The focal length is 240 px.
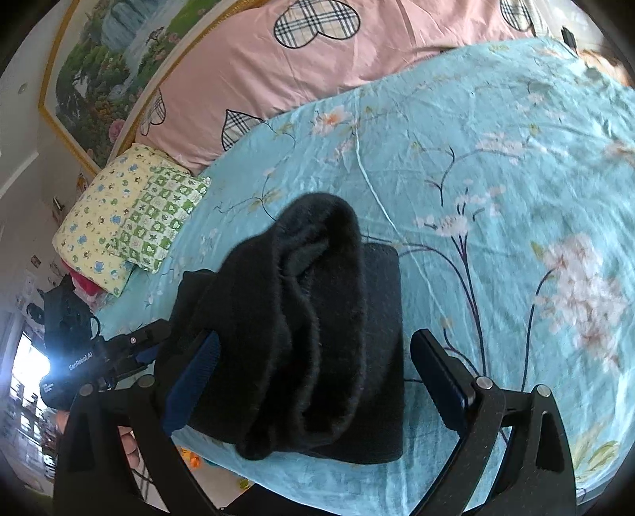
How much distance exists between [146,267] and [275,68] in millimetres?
646

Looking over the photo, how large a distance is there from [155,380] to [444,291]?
150 mm

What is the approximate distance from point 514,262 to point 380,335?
92 mm

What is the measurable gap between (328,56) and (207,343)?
641 mm

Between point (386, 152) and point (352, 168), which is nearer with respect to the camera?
point (386, 152)

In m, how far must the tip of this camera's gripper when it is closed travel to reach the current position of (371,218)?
0.126

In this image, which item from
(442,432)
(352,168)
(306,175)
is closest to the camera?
(442,432)

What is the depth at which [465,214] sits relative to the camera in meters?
0.150

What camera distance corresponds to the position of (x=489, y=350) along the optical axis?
9.4 centimetres

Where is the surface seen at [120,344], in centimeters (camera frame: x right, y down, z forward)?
(-15.8, 6.7, 14.3)

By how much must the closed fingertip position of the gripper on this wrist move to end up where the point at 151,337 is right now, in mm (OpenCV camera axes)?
(-143, 29, 40)

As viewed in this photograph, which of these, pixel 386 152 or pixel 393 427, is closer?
pixel 393 427

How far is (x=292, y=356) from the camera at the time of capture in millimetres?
96

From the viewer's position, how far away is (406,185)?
0.213m

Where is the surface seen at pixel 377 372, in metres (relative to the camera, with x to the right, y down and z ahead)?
(0.029, 0.052, 0.104)

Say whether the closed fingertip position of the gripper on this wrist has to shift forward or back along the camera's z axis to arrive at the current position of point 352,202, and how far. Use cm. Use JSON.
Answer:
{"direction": "forward", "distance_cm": 12.7}

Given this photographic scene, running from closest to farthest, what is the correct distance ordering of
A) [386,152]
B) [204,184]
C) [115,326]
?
[386,152] < [115,326] < [204,184]

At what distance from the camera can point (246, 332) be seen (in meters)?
0.100

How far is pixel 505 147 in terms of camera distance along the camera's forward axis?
0.517 feet

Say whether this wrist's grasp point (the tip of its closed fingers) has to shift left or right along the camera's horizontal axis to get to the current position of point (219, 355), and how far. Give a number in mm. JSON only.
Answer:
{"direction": "left", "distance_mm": 46}

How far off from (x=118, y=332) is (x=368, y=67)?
0.933 m

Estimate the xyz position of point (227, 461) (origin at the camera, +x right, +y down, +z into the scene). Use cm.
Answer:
(-7.9, 18.0, 15.3)

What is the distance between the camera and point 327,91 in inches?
20.16

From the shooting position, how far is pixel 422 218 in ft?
0.575

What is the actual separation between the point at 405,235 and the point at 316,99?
543 mm

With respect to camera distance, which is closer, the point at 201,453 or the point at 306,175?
the point at 201,453

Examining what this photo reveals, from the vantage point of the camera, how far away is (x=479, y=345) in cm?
9.9
